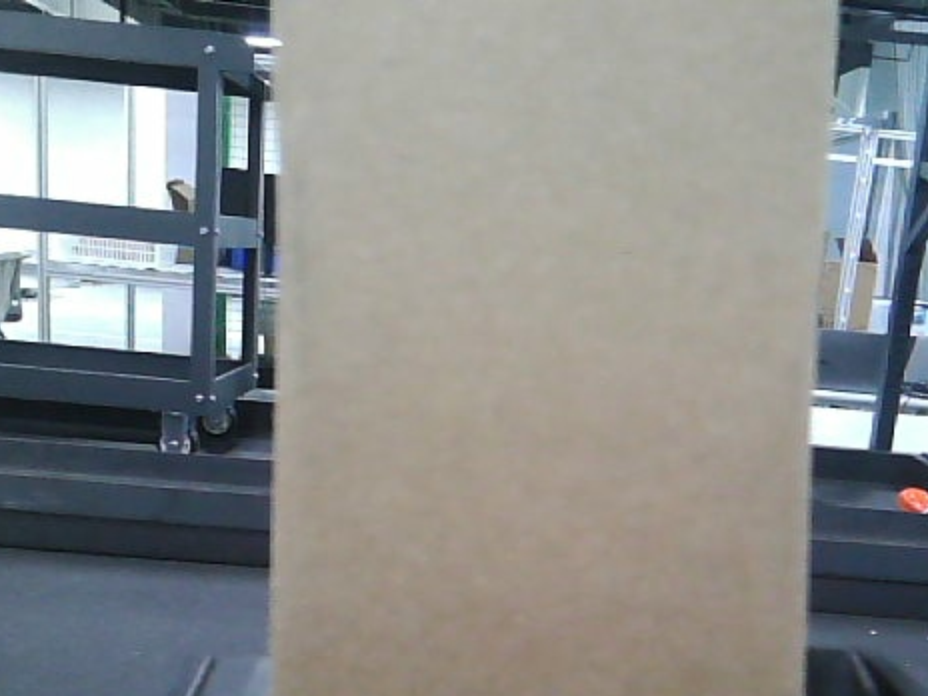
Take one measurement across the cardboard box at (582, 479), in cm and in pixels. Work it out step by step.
Physical size ≈ 5.1 cm
Edges: (274, 478), (808, 481)
Size in the image = √((808 - 274)² + (481 - 478)²) = 534 px
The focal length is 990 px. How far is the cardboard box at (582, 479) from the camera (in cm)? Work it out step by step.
Depth = focal length · physical size / size in the image = 990 · 5.1 / 534 = 9.5 cm
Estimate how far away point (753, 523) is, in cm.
9.4
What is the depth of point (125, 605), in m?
0.941
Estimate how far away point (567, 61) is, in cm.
9.1
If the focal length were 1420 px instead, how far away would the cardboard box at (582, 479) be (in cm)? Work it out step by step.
Depth = focal length · physical size / size in the image = 1420 · 5.1 / 534 = 13.6 cm
